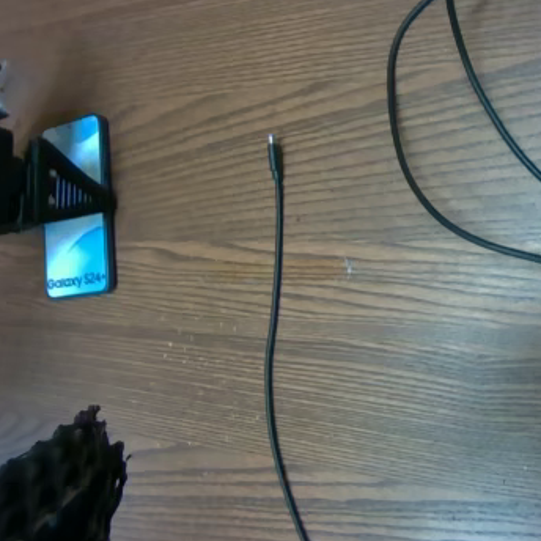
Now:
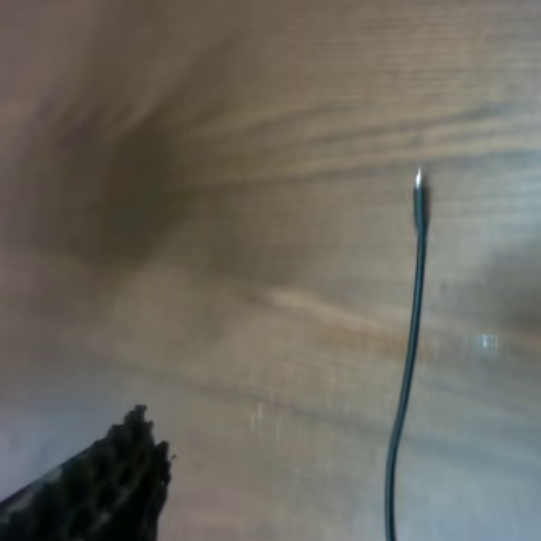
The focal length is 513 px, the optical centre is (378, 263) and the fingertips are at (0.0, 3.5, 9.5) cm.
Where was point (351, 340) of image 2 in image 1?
[235, 271]
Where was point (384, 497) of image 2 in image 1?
[265, 397]
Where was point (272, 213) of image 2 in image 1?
[174, 179]
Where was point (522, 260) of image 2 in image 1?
[350, 190]
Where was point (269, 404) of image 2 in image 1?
[177, 334]
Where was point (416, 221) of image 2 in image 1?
[272, 170]
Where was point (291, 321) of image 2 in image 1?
[190, 264]
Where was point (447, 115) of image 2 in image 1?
[292, 91]
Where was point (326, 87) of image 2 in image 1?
[207, 81]
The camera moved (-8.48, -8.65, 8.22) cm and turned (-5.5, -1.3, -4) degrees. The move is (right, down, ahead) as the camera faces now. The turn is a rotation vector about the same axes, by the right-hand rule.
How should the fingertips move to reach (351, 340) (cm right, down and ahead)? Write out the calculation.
In image 1: (235, 271)
Lens distortion: small
With the camera's turn undone = (235, 271) rotated by (5.5, 1.3, 4) degrees = (248, 212)
Parallax in y = 212 - 340 = -128 px
Pixels from centre = 212 - 263 = -51 px
Depth = (focal length * move down - pixels from centre * move ahead) / parallax = (513 * (-8.65) - (-51) * 8.22) / (-128) = (-4437.45 - (-419.22)) / (-128) = -4018.23 / (-128) = 31.4 cm
Right of the camera = (x - centre x) * depth / focal length = (351 - 378) * 31.4 / 513 = -1.7 cm
Down from the camera = (y - centre y) * depth / focal length = (340 - 263) * 31.4 / 513 = 4.7 cm
Offset = (right, down, depth) - fingertips = (-1.7, 4.7, 31.4) - (0.0, 3.5, 9.5) = (-1.7, 1.2, 21.9) cm
Would the fingertips close on that exact spot? no
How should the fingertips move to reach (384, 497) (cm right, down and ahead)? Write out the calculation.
In image 1: (265, 397)
Lens distortion: small
With the camera's turn undone = (265, 397) rotated by (5.5, 1.3, 4) degrees = (272, 338)
Parallax in y = 338 - 497 = -159 px
Pixels from centre = 338 - 263 = 75 px
Depth = (focal length * move down - pixels from centre * move ahead) / parallax = (513 * (-8.65) - 75 * 8.22) / (-159) = (-4437.45 - 616.5) / (-159) = -5053.95 / (-159) = 31.8 cm
Right of the camera = (x - centre x) * depth / focal length = (384 - 378) * 31.8 / 513 = 0.4 cm
Down from the camera = (y - centre y) * depth / focal length = (497 - 263) * 31.8 / 513 = 14.5 cm
Offset = (right, down, depth) - fingertips = (0.4, 14.5, 31.8) - (0.0, 3.5, 9.5) = (0.4, 11.0, 22.3) cm
Would the fingertips close on that exact spot? no
